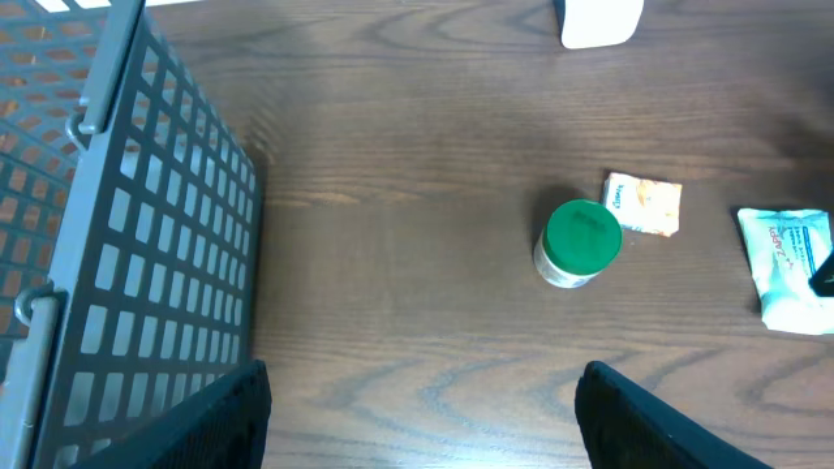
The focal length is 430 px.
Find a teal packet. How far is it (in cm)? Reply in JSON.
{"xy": [786, 235], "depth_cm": 41.2}
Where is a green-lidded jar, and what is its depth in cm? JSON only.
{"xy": [580, 240], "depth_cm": 37.1}
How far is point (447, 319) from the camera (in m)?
0.445
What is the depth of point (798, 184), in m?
0.452
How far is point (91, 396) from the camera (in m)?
0.219
